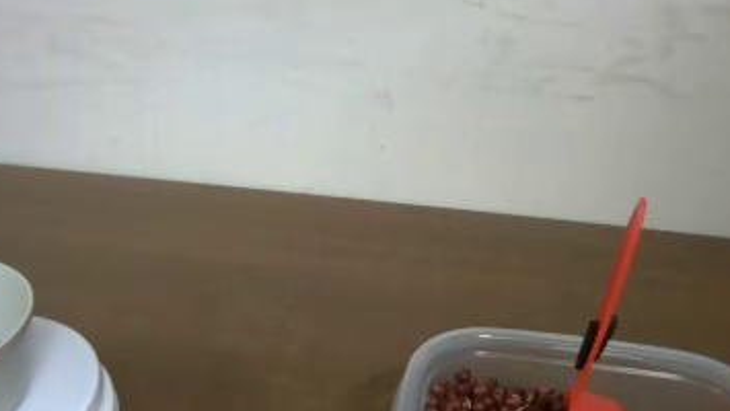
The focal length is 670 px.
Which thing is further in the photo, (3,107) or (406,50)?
(3,107)

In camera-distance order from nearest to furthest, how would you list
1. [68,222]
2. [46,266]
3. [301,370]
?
[301,370] → [46,266] → [68,222]

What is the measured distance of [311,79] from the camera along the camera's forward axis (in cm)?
61.3

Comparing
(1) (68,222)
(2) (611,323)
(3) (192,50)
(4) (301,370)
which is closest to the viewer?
(2) (611,323)

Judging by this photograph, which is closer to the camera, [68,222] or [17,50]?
[68,222]

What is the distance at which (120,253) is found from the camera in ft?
1.718

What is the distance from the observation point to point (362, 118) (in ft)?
2.027

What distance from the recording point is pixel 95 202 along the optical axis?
0.615 m

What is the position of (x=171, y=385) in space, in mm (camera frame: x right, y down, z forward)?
(-111, 104, 379)

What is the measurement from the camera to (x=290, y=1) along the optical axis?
590 mm

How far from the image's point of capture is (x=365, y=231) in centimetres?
58.1

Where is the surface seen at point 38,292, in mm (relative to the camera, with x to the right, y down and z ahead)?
(-227, 61, 467)

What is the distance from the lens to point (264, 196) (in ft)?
2.103

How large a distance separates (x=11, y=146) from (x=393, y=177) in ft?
1.277

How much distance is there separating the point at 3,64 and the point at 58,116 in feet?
0.216

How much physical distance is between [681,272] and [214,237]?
1.264 ft

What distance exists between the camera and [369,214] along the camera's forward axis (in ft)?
2.000

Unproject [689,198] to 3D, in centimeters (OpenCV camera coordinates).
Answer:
(29.5, -0.6, 59.6)

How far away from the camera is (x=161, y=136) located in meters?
0.659

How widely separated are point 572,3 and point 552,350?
1.143 ft

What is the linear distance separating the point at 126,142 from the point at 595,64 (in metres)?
0.441

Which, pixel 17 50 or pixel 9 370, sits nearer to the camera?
pixel 9 370

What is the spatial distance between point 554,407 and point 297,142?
0.405 meters
